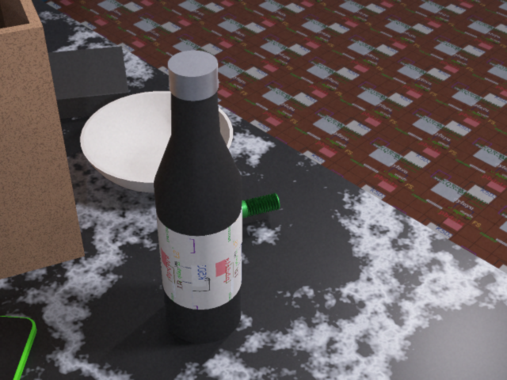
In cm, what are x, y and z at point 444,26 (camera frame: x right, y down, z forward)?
(67.2, -57.7, 274.1)

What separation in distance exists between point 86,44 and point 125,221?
1.048 ft

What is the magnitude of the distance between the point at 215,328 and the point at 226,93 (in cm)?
186.0

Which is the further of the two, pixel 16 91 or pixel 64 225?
pixel 64 225

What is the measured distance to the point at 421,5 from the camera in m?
2.860

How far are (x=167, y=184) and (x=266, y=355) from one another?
16.6 cm

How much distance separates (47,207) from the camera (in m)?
0.617

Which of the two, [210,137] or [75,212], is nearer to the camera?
[210,137]

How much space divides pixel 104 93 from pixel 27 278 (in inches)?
9.47

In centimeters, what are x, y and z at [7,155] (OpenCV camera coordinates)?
(-18.1, -2.5, 57.2)

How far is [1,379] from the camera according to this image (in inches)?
22.01

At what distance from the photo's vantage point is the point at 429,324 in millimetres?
614

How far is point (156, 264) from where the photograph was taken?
659mm

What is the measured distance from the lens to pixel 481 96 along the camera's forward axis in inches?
94.81

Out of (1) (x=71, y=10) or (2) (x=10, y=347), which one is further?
(1) (x=71, y=10)

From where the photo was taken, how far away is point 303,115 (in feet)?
7.616

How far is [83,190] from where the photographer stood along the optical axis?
2.393 ft
